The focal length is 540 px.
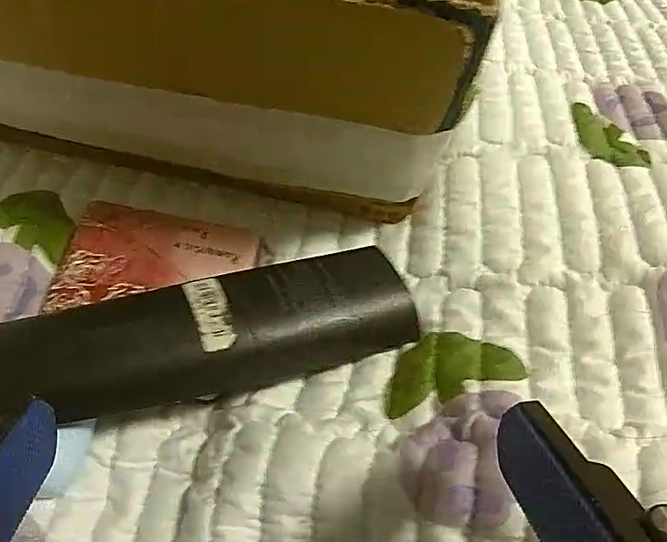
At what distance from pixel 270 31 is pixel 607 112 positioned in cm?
18.0

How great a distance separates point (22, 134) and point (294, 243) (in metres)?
0.136

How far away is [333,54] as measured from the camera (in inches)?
5.57

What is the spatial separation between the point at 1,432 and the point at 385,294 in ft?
0.400

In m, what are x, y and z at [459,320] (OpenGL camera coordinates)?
(0.042, -0.017, -0.179)

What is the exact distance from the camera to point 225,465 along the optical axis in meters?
0.152

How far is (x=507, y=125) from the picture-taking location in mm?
229

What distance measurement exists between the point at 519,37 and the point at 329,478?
247 millimetres

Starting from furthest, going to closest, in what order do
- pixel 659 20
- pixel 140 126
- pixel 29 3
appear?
1. pixel 659 20
2. pixel 140 126
3. pixel 29 3

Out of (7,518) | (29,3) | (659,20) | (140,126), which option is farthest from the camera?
(659,20)

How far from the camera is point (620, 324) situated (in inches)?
6.36

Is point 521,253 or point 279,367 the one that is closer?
point 279,367

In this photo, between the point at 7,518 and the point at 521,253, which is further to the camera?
the point at 521,253

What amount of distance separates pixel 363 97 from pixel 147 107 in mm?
75

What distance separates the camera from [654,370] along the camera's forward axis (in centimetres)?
14.6

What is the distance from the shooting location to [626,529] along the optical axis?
67 mm

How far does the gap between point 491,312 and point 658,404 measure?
0.066 metres

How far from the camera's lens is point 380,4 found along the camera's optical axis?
0.125 metres

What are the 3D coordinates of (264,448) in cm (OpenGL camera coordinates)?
(-2.0, -5.3, -15.5)

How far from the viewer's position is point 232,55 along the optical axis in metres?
0.147

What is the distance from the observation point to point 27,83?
0.559 ft

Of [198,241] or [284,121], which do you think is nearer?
[284,121]

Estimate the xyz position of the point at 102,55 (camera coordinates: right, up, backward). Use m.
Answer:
(-0.073, 0.069, -0.152)
